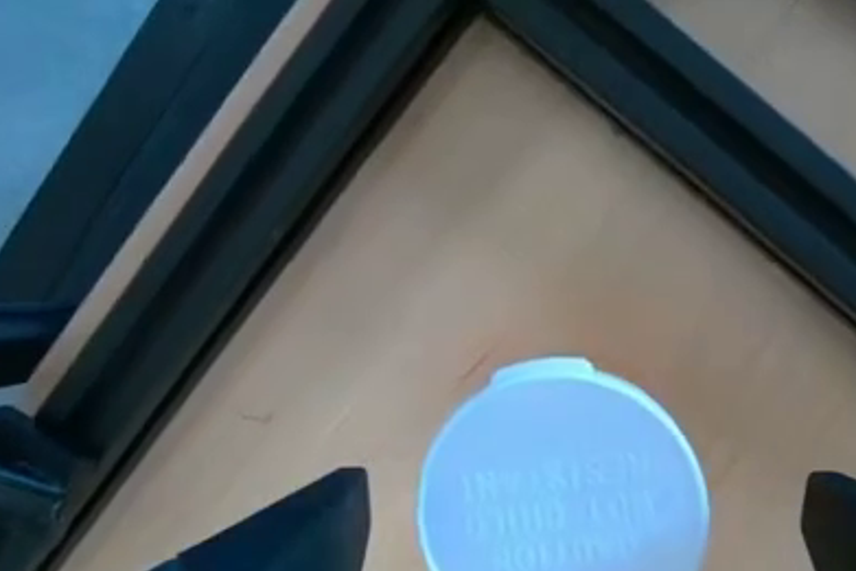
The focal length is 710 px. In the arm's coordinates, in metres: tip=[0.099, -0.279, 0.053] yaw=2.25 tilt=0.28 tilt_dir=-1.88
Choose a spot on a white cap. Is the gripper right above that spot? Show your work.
White cap: pixel (563, 486)
Where the gripper would land: (596, 493)
Offset right in the image ≈ -0.005 m
Offset up in the image ≈ 0.002 m
Image right, in the arm's axes = (cos(yaw), sin(yaw)) = (cos(2.25), sin(2.25)) = (-0.628, 0.778)
Image up, in the arm's axes = (-sin(yaw), cos(yaw)) = (-0.778, -0.628)
Move = offset right × image right + offset up × image up = -0.005 × (-0.628, 0.778) + 0.002 × (-0.778, -0.628) = (0.002, -0.005) m
New position = tip + move = (0.099, -0.279) + (0.002, -0.005) = (0.101, -0.284) m
Distance to move = √(0.002² + (-0.005)²) = 0.005 m
Lined up (within 0.02 m)? 0.005 < 0.02, so yes
